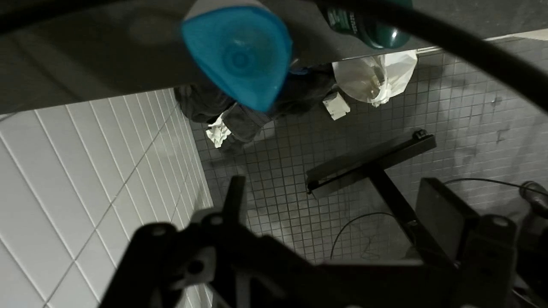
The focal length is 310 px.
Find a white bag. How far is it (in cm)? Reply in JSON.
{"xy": [371, 77], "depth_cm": 103.7}
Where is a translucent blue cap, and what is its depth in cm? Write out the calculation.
Position in the image: (236, 39)
Edges: (195, 16), (284, 77)
Size in pixels = sqrt((284 - 195)^2 + (77 - 16)^2) = 108 px
Physical size ≈ 4.1 cm
Depth = focal length * physical size / size in pixels = 310 * 4.1 / 108 = 11.8 cm
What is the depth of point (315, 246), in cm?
177.8
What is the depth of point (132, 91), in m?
0.33
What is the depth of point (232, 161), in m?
1.51
